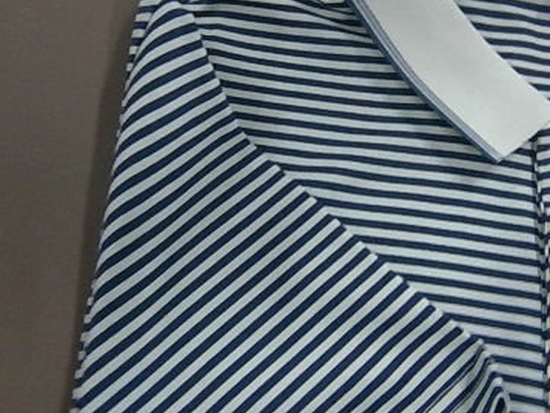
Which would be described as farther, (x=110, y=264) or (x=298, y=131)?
(x=298, y=131)

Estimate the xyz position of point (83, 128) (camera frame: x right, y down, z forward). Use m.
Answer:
(-0.072, -0.029, 0.272)

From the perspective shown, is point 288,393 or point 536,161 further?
point 536,161

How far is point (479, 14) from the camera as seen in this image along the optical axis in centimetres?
29.9

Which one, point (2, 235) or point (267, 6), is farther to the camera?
point (267, 6)

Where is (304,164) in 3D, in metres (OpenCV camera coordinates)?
(0.011, -0.016, 0.275)

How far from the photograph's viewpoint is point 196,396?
250mm

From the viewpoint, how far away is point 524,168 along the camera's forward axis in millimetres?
284

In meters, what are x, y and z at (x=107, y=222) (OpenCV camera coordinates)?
(-0.060, 0.006, 0.261)

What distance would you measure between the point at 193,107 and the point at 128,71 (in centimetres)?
2.8

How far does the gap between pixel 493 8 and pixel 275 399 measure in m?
0.18

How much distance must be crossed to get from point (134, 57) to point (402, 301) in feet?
0.44

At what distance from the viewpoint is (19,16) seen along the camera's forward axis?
28.0cm

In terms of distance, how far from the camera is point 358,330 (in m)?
0.26

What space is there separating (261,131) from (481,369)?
0.12 meters

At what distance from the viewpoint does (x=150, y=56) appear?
268 millimetres

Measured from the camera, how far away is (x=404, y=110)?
286 mm

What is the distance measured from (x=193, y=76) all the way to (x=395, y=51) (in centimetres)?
8.1

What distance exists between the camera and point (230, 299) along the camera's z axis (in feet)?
0.84

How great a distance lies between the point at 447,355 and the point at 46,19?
19.8 cm

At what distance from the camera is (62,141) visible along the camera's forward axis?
0.887ft
